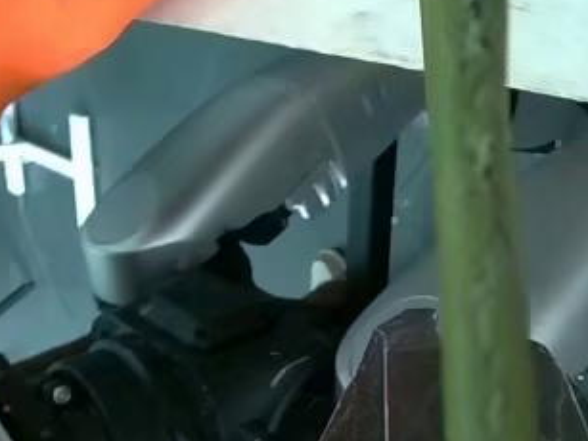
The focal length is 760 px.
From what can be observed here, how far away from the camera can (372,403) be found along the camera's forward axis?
7.1 centimetres

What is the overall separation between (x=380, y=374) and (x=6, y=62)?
23.5 cm

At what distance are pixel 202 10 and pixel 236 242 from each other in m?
0.296

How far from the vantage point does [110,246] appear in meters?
0.485

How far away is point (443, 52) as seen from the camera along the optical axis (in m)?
0.061

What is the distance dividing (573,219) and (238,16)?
0.223m

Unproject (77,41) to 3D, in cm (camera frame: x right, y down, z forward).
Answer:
(-6.2, -5.2, 23.8)

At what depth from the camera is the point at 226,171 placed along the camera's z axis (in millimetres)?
508

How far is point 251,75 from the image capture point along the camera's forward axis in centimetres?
56.6

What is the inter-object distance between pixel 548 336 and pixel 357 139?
26.6cm

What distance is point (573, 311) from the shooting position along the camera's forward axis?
1.093 feet

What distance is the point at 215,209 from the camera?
0.494 metres

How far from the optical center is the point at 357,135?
55.5 cm

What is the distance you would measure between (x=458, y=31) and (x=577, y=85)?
9.0cm

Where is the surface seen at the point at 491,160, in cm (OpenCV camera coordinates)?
(1.6, -0.5, 5.9)

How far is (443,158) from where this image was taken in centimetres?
6.1

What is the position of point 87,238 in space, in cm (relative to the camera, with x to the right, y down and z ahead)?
(-12.8, 1.3, 49.9)
